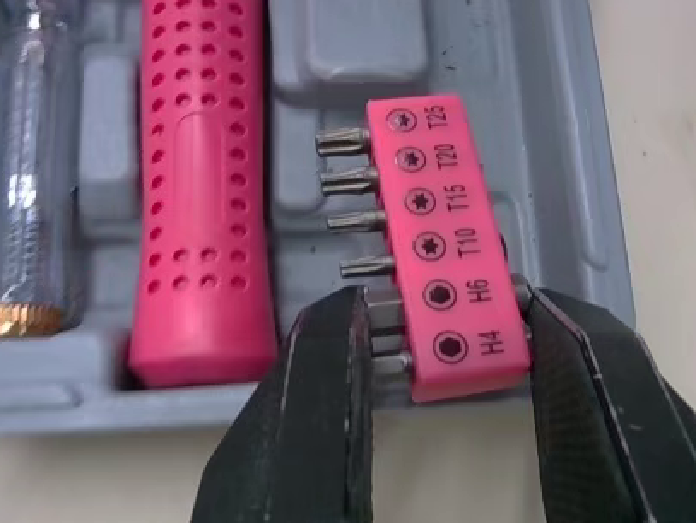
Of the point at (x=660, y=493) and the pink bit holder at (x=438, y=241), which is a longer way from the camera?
pink bit holder at (x=438, y=241)
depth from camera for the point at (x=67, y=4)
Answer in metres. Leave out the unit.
0.129
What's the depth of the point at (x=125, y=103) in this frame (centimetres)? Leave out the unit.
12.1
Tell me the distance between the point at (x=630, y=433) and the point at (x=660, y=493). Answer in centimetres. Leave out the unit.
0.7
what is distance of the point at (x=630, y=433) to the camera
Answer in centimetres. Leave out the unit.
6.0
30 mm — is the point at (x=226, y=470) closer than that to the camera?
no
